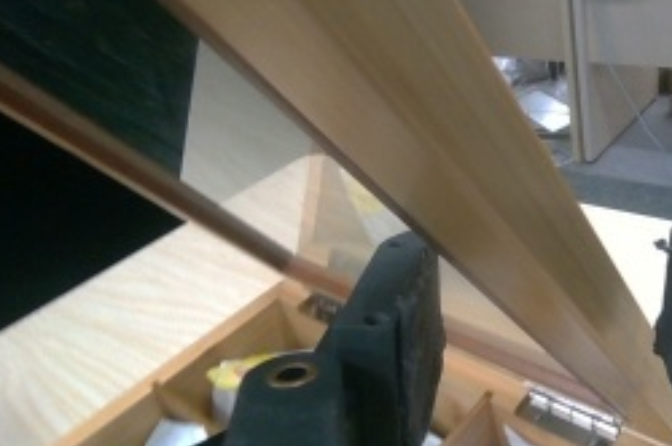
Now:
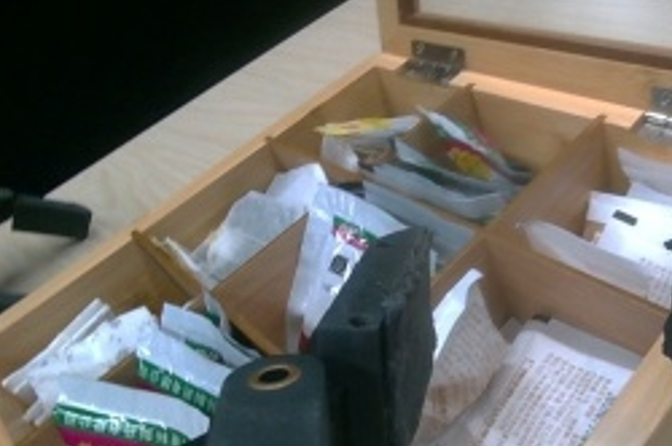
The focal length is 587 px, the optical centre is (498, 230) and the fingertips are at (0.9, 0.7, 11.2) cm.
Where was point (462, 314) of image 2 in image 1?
out of view
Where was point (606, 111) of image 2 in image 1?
[492, 385]
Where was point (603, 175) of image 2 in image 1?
out of view
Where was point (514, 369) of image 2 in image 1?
out of view
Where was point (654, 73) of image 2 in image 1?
[528, 365]
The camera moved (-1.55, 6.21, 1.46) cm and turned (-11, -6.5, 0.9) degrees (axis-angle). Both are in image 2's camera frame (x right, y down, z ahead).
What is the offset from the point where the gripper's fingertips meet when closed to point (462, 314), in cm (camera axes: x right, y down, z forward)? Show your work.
Match in image 1: out of view, so can't triangulate
Estimated depth ≈ 16.4 cm
Right of the camera = (x - centre x) · depth / focal length = (462 - 498) · 16.4 / 587 = -1.0 cm
Down from the camera = (y - centre y) · depth / focal length = (314 - 230) · 16.4 / 587 = 2.3 cm
From the fingertips = (right, down, depth) - fingertips = (-1.0, 2.3, 16.4) - (0.9, 0.7, 11.2) = (-1.9, 1.6, 5.2) cm
Would the fingertips close on that exact spot? no
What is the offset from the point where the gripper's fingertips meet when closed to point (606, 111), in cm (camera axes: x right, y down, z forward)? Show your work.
Match in image 1: (492, 385)
Lens distortion: small
Corrected for the turn = (492, 385) rotated by (11, 6.5, -0.9) degrees = (560, 269)
Shift in y = 269 - 111 = 158 px
Pixels from centre = 269 - 230 = 39 px
Depth = (focal length · move down - pixels from centre · move ahead) / shift = (587 · 6.21 - 39 · 1.46) / 158 = (3645.27 - 56.94) / 158 = 3588.33 / 158 = 22.7 cm
Right of the camera = (x - centre x) · depth / focal length = (606 - 498) · 22.7 / 587 = 4.2 cm
Down from the camera = (y - centre y) · depth / focal length = (111 - 230) · 22.7 / 587 = -4.6 cm
From the fingertips = (right, down, depth) - fingertips = (4.2, -4.6, 22.7) - (0.9, 0.7, 11.2) = (3.3, -5.3, 11.5) cm
Would the fingertips close on that exact spot? no
